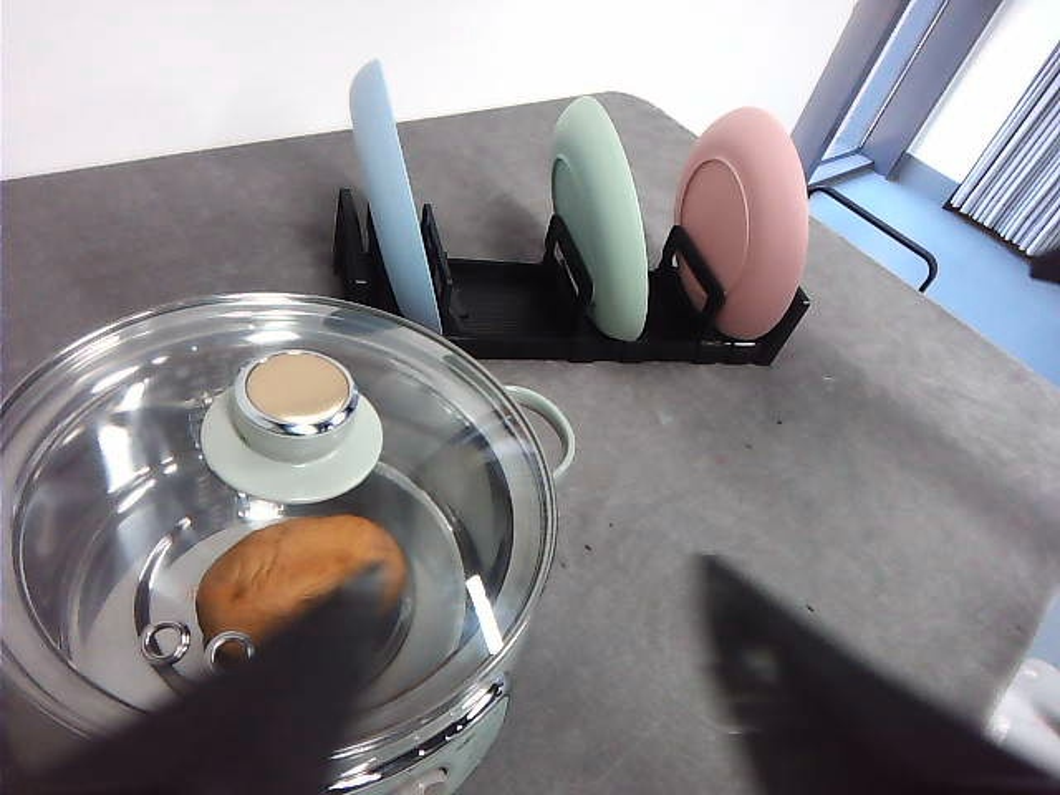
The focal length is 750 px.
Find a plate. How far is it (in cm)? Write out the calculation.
Position in the image: (593, 191)
Endpoints: (571, 105), (630, 339)
Size in pixels = sqrt((630 - 571)^2 + (339 - 105)^2) = 241 px
True size: about 19.1 cm
Depth = focal length * true size / size in pixels = 750 * 19.1 / 241 = 59.4 cm
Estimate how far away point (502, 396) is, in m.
0.409
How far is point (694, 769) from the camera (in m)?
0.437
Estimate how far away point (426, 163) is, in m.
0.836
